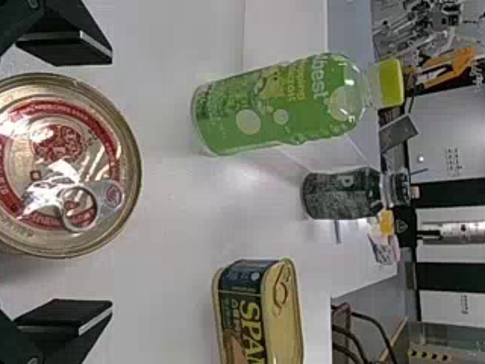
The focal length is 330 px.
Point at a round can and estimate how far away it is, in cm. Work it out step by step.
Pixel: (65, 140)
Endpoints: (66, 77), (68, 256)
Apparent span = sqrt((68 - 66)**2 + (256 - 77)**2) = 179 px
Real span ~ 7.4 cm
Distance from the camera = focal length * real span / apparent span = 330 * 7.4 / 179 = 13.6 cm
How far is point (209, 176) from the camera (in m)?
0.272
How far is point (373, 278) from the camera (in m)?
1.278
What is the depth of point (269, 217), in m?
0.358
